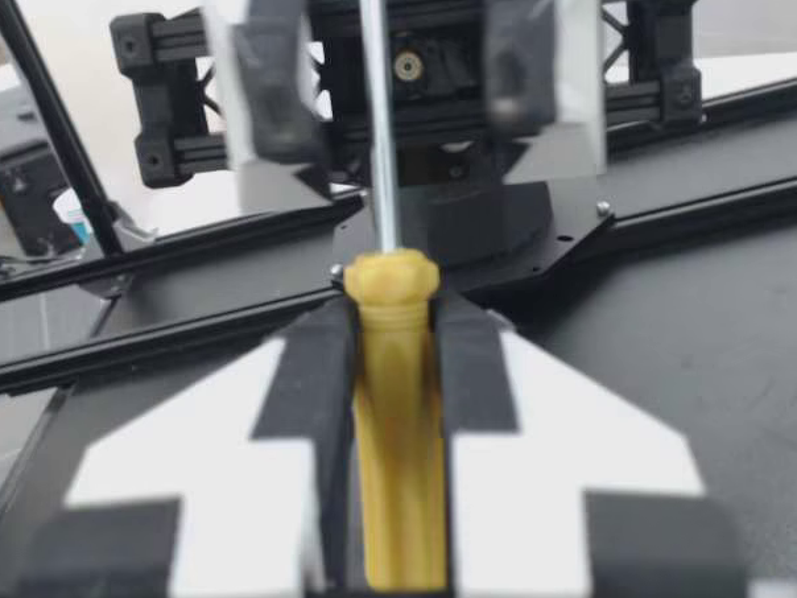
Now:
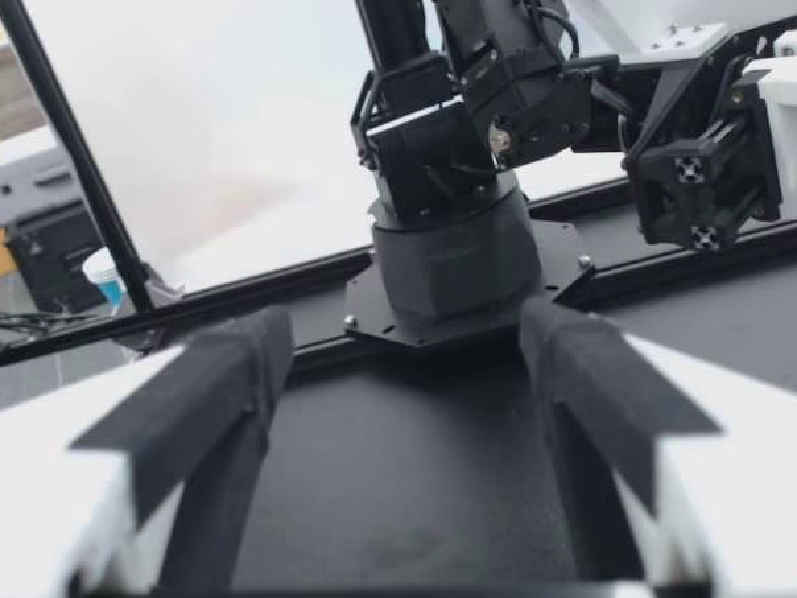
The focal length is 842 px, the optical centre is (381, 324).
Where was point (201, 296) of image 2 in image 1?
[175, 239]
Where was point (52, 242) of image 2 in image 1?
[35, 178]
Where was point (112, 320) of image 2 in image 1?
[79, 263]
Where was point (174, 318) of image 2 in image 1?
[146, 263]
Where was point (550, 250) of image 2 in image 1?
[563, 197]
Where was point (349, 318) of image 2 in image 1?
[335, 269]
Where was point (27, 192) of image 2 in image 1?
[10, 125]
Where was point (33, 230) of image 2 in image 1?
[16, 165]
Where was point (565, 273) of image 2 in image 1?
[581, 222]
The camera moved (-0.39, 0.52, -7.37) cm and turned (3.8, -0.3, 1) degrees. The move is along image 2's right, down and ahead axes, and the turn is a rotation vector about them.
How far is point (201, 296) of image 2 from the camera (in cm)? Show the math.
In image 1: (175, 239)
Lens distortion: small
Without the rotation = (175, 239) rotated by (-3.8, 0.3, -1) degrees = (180, 299)
Disparity in x = 180 - 201 = -21 px
Pixels from centre = 180 - 381 = -201 px
Depth = (focal length · move right - pixels from centre · move ahead) / disparity = (842 · (-0.39) - (-201) · (-7.37)) / (-21) = (-328.38 - 1481.37) / (-21) = -1809.75 / (-21) = 86.2 cm
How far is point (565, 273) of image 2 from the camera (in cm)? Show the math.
In image 1: (581, 222)
Lens distortion: small
Without the rotation = (581, 222) rotated by (-3.8, 0.3, -1) degrees = (583, 275)
Disparity in x = 583 - 565 = 18 px
Pixels from centre = 583 - 381 = 202 px
Depth = (focal length · move right - pixels from centre · move ahead) / disparity = (842 · (-0.39) - 202 · (-7.37)) / 18 = (-328.38 - (-1488.74)) / 18 = 1160.36 / 18 = 64.5 cm
